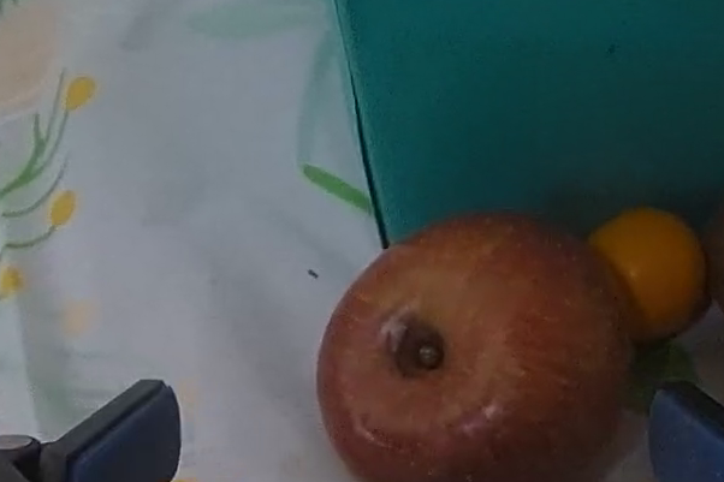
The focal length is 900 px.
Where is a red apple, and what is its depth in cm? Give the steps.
Position in the image: (470, 373)
Edges: (322, 408), (625, 332)
Size in the image = √((625 - 322)² + (408 - 332)²) = 312 px
Real size ≈ 6.2 cm
Distance from the camera = focal length · real size / size in the image = 900 · 6.2 / 312 = 17.9 cm
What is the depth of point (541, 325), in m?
0.165
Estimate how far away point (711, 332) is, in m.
0.218
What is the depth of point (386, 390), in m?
0.169
